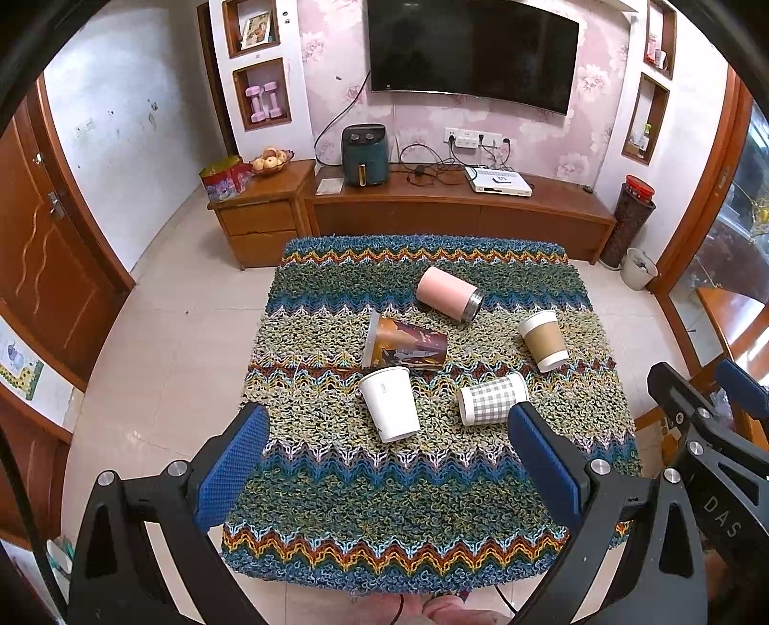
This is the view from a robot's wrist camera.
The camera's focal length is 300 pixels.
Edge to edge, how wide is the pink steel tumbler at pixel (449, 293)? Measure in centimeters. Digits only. 6.6
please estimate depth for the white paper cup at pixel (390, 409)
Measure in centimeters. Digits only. 35.4
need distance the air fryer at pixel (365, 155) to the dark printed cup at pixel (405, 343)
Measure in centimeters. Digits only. 114.3
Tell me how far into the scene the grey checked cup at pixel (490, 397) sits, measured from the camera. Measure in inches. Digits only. 13.9
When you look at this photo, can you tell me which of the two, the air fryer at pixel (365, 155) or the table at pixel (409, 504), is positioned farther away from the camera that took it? air fryer
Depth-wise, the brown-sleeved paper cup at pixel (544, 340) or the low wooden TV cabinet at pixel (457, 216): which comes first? brown-sleeved paper cup
